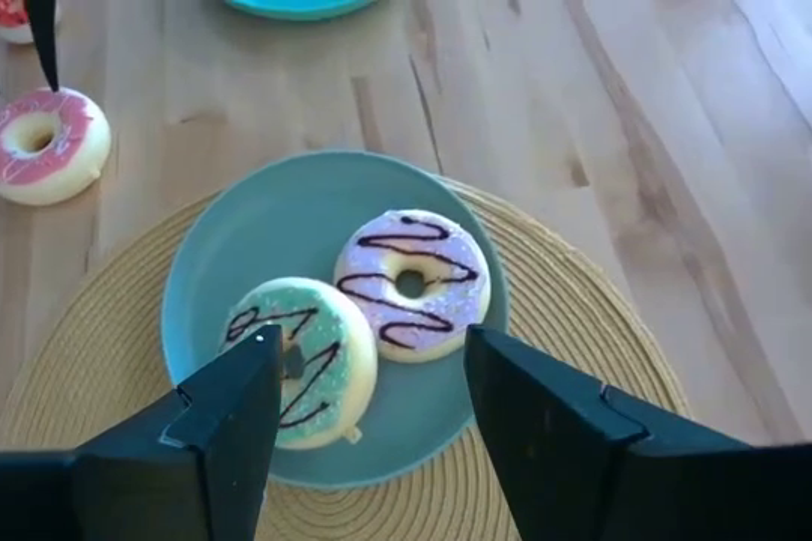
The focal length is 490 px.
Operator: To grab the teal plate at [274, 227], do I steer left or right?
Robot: The teal plate at [274, 227] is positioned to the gripper's left.
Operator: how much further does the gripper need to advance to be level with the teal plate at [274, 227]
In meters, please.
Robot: The approach-axis offset between the TCP and the teal plate at [274, 227] is 0.190 m.
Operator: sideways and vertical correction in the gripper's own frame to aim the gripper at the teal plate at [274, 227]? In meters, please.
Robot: To center the teal plate at [274, 227] on the tool axis, the gripper moves 0.048 m to the left and 0.025 m down.
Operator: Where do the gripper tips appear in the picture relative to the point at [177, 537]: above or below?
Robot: The gripper tips appear above the point at [177, 537] in the picture.
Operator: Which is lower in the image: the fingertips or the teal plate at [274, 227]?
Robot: In the image, the fingertips appear lower than the teal plate at [274, 227].
